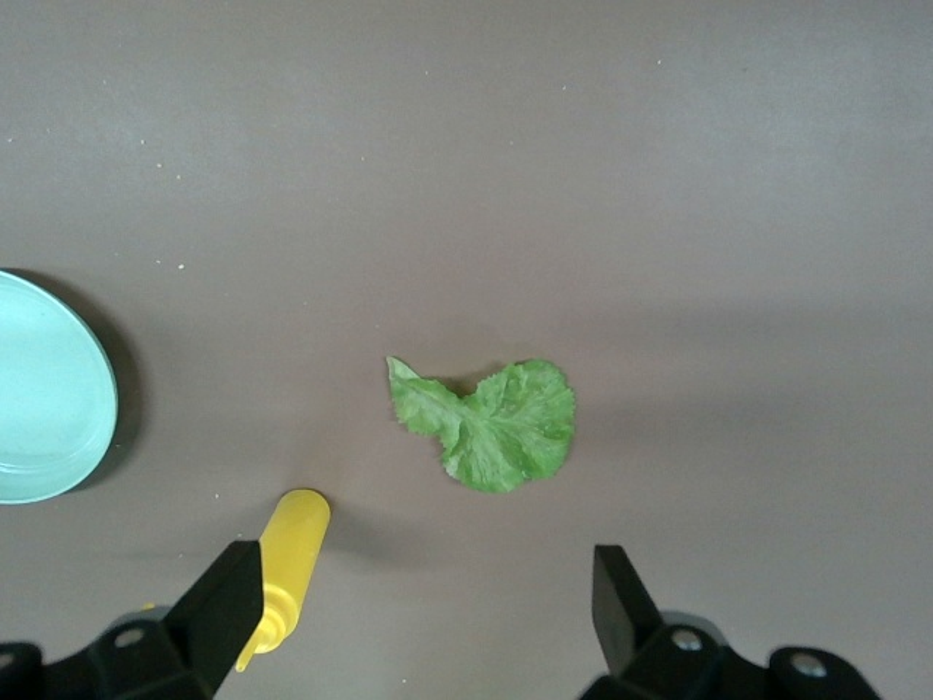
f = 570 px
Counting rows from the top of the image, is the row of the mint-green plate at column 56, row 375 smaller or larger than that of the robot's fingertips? Smaller
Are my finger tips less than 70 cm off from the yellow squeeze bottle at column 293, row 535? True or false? True
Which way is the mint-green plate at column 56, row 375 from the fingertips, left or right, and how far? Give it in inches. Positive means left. +13
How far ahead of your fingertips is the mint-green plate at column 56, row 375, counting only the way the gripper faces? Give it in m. 0.30
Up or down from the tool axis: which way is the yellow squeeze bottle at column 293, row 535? down
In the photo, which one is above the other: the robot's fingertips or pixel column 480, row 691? The robot's fingertips
